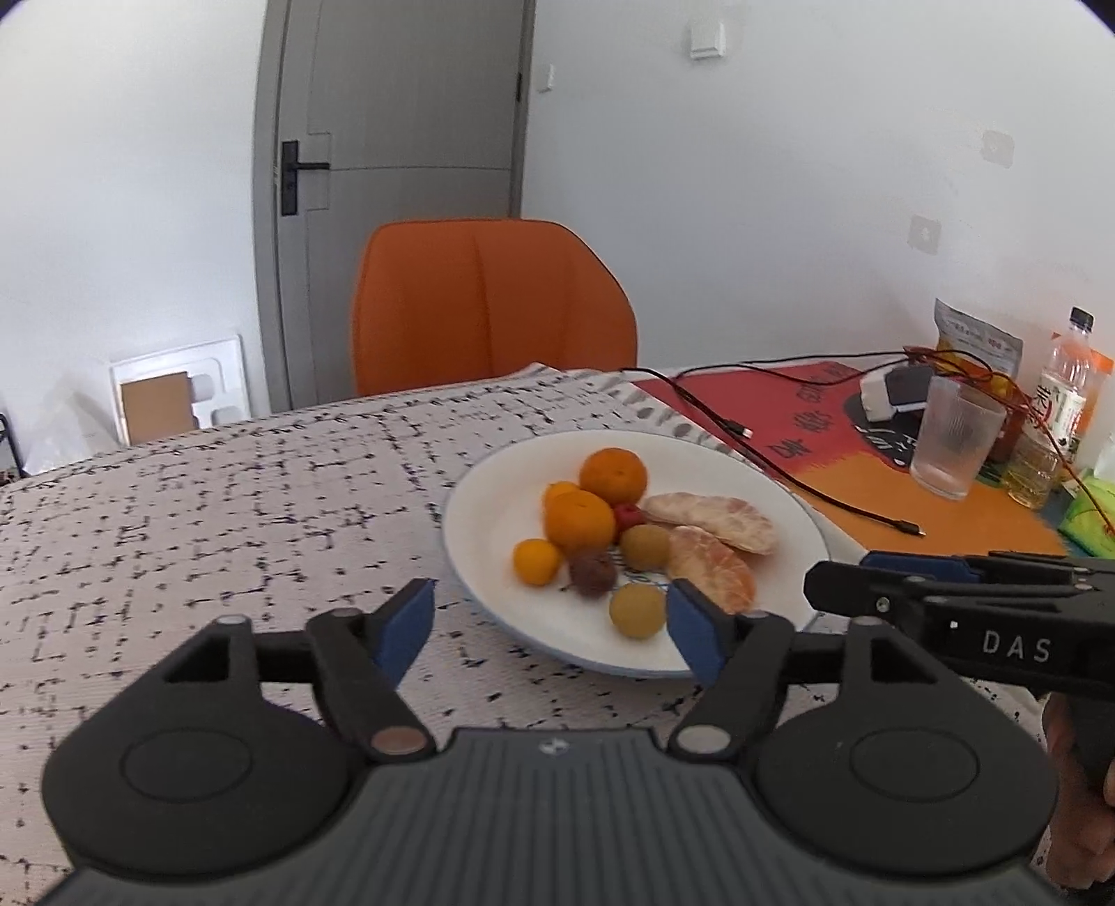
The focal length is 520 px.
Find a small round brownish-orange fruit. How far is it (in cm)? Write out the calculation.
Location: (613, 473)
Opposite edges: (587, 459), (645, 491)
Size in the image = sqrt((645 - 587)**2 + (491 - 459)**2) = 66 px
Physical size ~ 4.1 cm
Depth = focal length * physical size / size in the image = 520 * 4.1 / 66 = 32.3 cm
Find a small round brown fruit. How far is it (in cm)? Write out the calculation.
Location: (636, 608)
Opposite edges: (637, 583), (637, 640)
Size in the image = 640 - 583 = 57 px
Physical size ~ 2.7 cm
Depth = focal length * physical size / size in the image = 520 * 2.7 / 57 = 24.6 cm
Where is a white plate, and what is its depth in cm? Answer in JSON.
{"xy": [493, 511], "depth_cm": 29.0}
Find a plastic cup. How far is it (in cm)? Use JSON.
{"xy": [962, 419], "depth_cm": 36.6}
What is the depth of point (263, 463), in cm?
35.3
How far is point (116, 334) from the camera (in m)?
1.13
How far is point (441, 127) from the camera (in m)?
1.38
